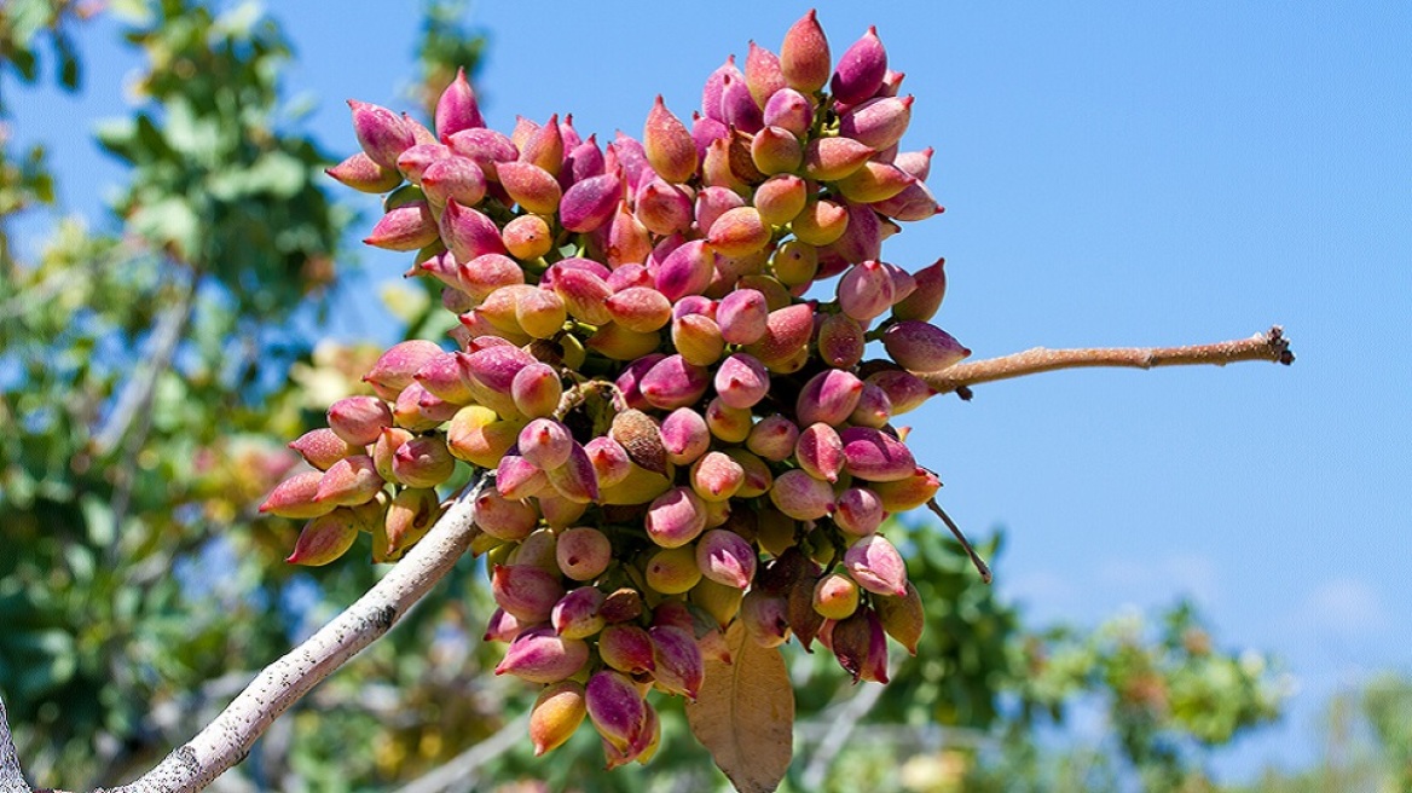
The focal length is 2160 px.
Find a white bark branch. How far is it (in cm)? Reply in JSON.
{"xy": [313, 658], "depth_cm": 49.3}
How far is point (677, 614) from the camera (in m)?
0.543
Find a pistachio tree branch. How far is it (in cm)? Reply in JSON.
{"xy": [1109, 359], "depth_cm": 58.4}
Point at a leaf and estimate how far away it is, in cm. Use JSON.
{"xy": [746, 715], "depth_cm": 58.4}
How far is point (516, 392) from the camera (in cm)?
52.2
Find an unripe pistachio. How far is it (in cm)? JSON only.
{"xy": [544, 657], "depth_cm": 53.0}
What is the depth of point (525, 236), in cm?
56.4
